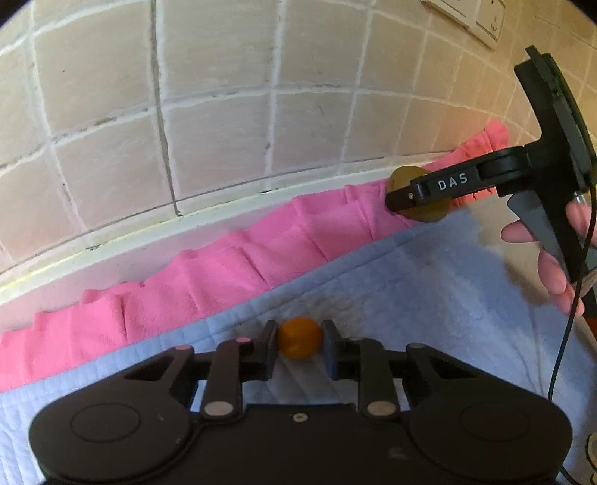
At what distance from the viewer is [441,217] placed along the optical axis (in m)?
0.253

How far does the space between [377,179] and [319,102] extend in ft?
0.354

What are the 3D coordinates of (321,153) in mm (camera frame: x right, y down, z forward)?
(19, -93, 227)

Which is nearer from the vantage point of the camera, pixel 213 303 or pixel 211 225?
pixel 213 303

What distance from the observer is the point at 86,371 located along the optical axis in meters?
0.124

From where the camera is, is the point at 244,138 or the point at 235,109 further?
the point at 244,138

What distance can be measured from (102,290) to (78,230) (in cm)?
5.0

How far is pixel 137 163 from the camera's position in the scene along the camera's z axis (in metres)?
0.150

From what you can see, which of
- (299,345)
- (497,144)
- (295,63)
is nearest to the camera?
(299,345)

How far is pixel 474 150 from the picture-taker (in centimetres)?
33.5

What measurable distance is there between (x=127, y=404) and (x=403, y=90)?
29.4 centimetres

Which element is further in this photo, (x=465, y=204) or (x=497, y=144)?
(x=497, y=144)

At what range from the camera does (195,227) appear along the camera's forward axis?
0.642 feet

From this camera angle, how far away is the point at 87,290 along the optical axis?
16.7 centimetres

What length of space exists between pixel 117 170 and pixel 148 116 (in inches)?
1.60

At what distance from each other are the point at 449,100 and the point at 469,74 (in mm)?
51

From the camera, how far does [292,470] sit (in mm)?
42

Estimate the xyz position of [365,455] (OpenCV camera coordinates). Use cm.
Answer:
(1.3, 3.9, 4.5)

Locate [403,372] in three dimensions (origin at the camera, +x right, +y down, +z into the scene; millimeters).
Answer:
(38, 41, 92)

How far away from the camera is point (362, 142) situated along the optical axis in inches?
9.54

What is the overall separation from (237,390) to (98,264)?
16.5cm

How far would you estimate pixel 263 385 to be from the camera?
0.142 metres

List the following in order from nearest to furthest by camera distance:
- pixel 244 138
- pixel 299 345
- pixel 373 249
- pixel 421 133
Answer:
pixel 299 345, pixel 244 138, pixel 373 249, pixel 421 133
